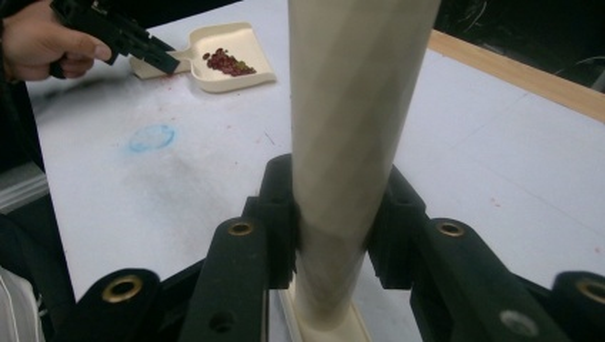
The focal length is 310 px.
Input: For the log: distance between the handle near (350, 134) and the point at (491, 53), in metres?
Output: Close to 0.524 metres.
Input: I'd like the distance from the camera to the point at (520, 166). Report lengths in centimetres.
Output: The point at (520, 166) sits about 29.5 centimetres away.
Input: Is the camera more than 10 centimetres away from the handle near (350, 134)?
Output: No
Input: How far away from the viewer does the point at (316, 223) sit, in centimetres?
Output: 8.1 centimetres or so.
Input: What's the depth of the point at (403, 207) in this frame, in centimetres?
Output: Estimated at 7.6 centimetres.
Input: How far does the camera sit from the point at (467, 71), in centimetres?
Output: That's 40.7 centimetres.
